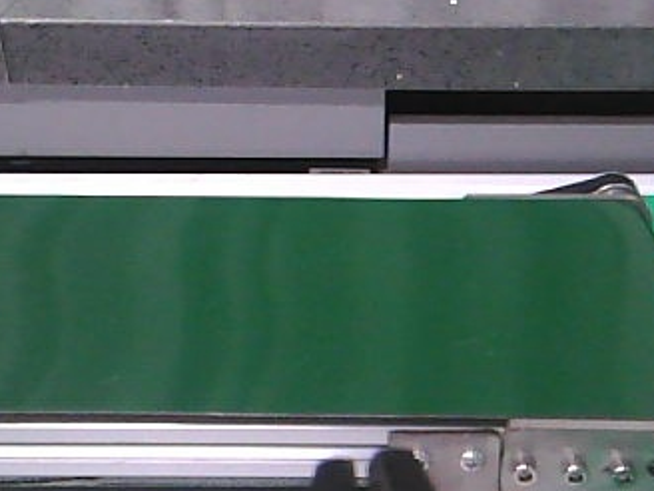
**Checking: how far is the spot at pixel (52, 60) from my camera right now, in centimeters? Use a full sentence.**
From the viewpoint of this photo, the spot at pixel (52, 60) is 58.0 cm away.

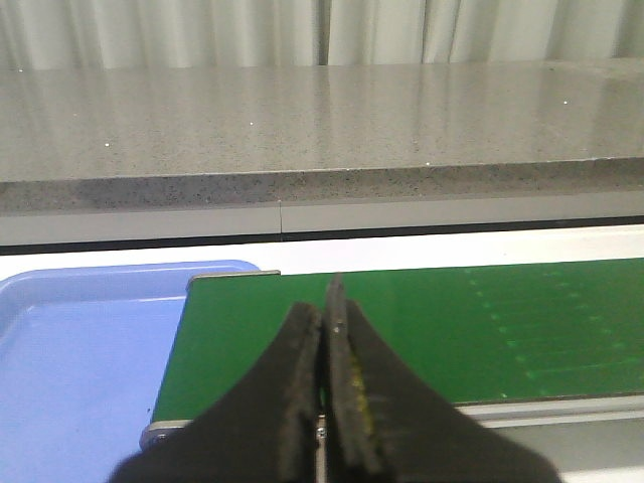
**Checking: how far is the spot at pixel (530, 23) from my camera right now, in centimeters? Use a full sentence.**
From the viewpoint of this photo, the spot at pixel (530, 23) is 111.5 cm away.

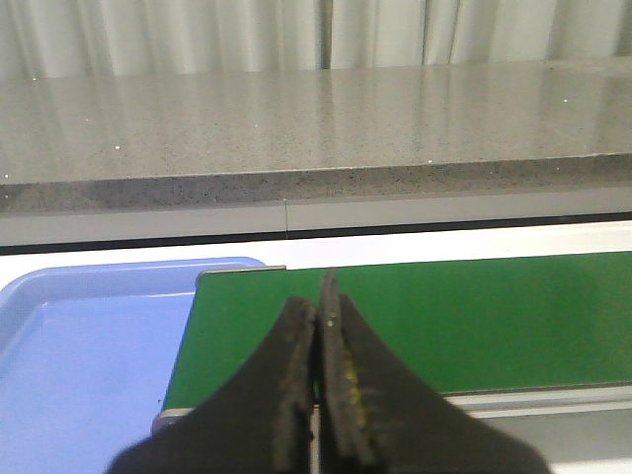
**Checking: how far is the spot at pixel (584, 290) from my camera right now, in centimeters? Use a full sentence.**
From the viewpoint of this photo, the spot at pixel (584, 290) is 39.5 cm away.

